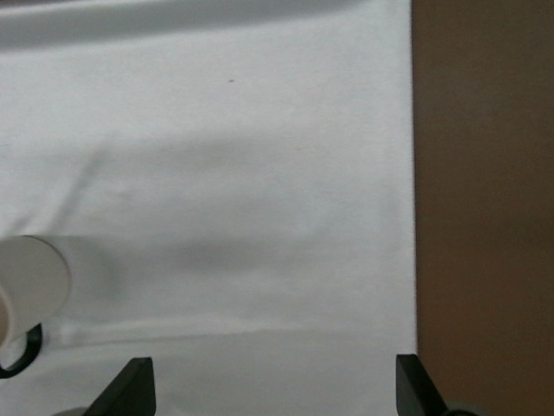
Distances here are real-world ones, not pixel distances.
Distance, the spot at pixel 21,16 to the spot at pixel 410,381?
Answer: 437 millimeters
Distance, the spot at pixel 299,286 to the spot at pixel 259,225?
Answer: 72 millimeters
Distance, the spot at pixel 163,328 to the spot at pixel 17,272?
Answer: 143 millimeters
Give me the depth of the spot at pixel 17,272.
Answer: 364 millimeters
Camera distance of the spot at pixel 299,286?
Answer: 403 millimeters
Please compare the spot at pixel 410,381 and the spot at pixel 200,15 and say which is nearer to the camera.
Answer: the spot at pixel 410,381
